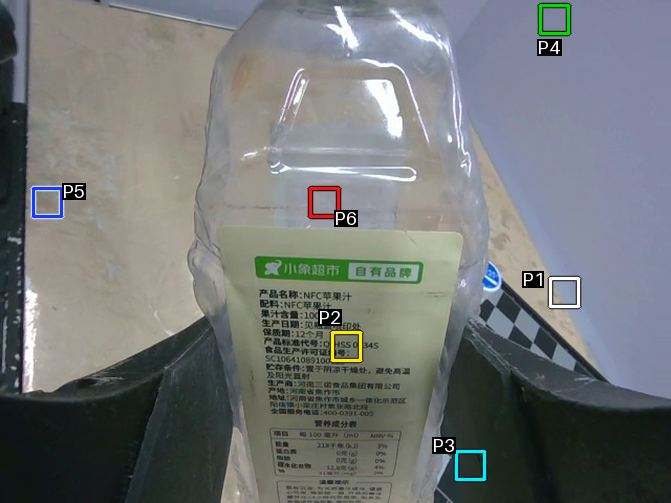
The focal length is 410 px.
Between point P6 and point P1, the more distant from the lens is point P1.
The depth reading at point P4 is sixty-eight centimetres.
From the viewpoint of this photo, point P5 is forty centimetres away.
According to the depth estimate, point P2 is ten centimetres from the camera.
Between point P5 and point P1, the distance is seventy-two centimetres.
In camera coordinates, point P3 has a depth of ten centimetres.
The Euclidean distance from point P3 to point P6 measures seven centimetres.
